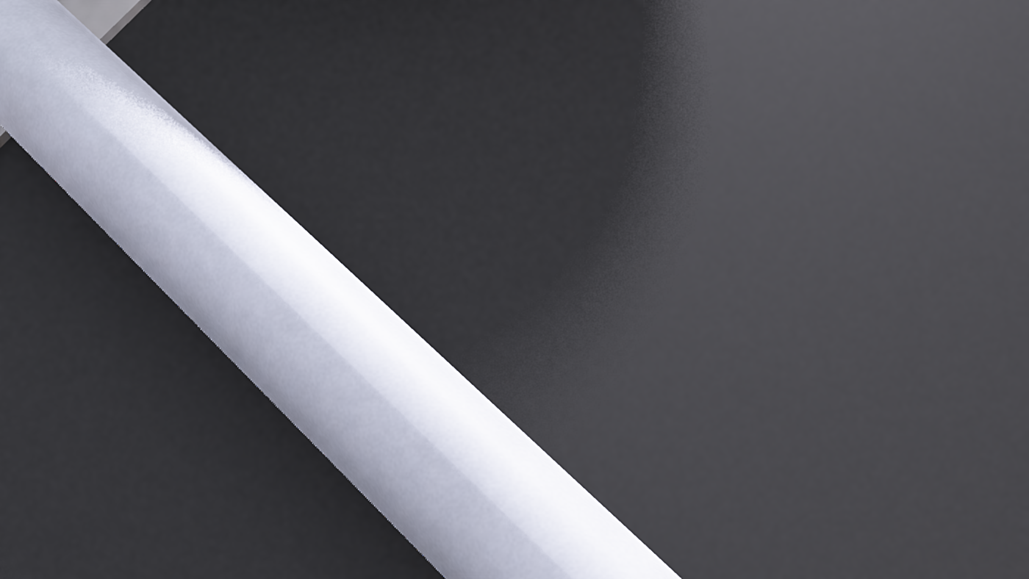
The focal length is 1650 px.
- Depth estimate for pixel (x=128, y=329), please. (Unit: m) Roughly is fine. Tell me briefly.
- Estimated at 0.30m.
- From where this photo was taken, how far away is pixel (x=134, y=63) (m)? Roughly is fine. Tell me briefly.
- Roughly 0.34m.
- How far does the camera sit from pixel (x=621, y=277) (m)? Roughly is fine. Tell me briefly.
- 0.31m or so.
